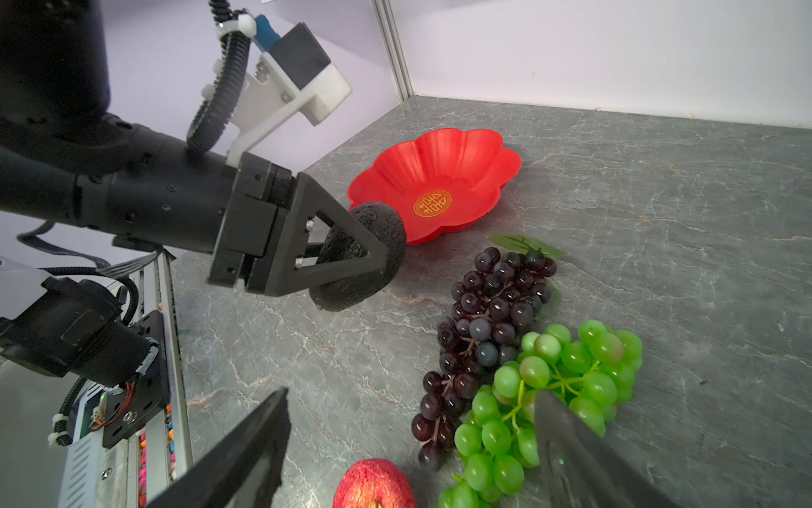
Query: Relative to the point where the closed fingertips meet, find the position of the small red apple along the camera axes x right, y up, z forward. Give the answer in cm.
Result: (-2.3, -9.6, 9.0)
